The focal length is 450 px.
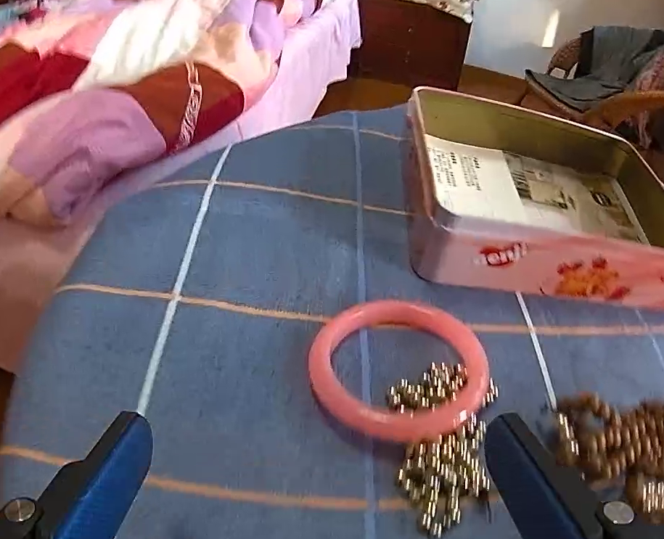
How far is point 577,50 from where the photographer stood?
49.03 inches

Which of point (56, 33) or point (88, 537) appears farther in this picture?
point (56, 33)

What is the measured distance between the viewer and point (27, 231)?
1.493 ft

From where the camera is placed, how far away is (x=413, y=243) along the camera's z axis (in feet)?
0.812

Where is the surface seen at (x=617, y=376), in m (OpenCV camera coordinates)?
(0.154, 0.055, 0.200)

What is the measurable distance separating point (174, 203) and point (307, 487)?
17.5cm

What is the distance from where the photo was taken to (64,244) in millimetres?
461

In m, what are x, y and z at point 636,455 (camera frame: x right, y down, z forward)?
(0.131, 0.077, 0.146)

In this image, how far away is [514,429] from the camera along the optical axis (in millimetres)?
95

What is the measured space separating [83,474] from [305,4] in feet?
4.691

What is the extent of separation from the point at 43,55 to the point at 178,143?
390 millimetres

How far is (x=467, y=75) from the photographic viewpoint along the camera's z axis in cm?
224.8

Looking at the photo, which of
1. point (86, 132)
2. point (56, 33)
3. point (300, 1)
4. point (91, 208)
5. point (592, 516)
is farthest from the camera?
point (300, 1)

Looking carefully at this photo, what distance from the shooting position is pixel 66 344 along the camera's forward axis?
0.572 ft

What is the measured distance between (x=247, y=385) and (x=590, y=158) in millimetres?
332

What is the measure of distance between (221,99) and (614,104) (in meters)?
0.950

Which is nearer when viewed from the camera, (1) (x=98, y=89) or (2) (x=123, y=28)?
(1) (x=98, y=89)

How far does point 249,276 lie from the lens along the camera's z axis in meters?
0.221

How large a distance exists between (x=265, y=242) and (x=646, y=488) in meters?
0.222

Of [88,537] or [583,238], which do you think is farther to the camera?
[583,238]

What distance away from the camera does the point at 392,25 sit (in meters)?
1.869

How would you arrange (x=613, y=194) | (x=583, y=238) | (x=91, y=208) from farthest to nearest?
(x=91, y=208)
(x=613, y=194)
(x=583, y=238)

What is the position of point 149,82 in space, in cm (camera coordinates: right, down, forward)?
(-24.1, -25.5, 52.7)
